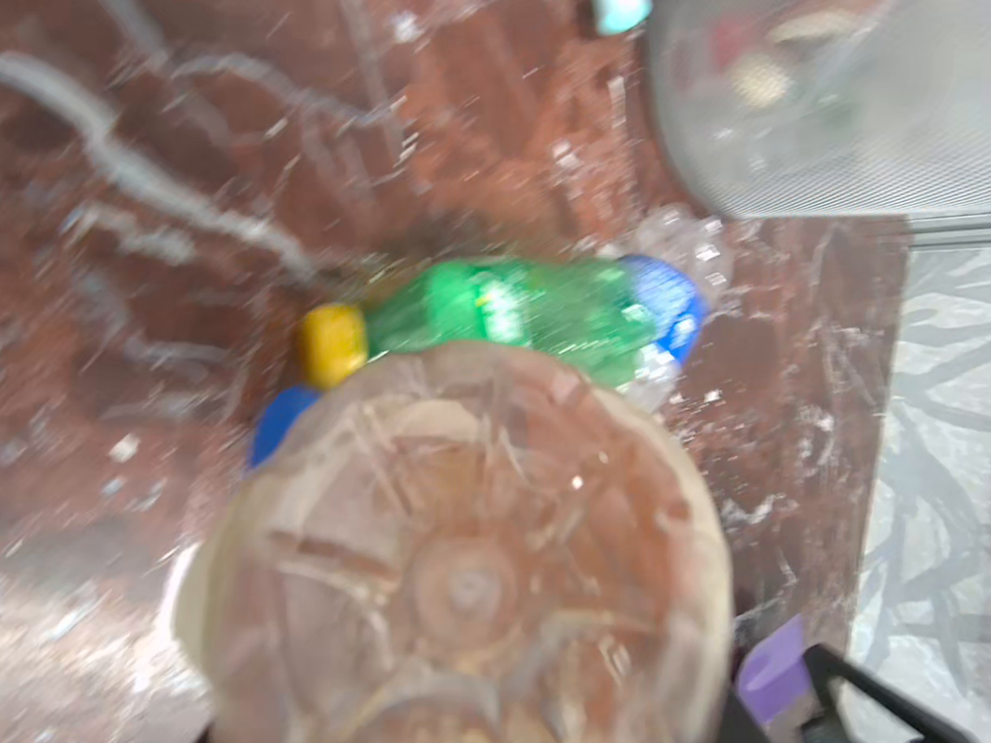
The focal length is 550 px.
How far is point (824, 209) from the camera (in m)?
0.357
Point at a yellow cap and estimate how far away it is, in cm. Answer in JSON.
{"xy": [332, 327], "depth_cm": 20.1}
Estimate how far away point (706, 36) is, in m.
0.337
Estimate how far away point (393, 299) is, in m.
0.232
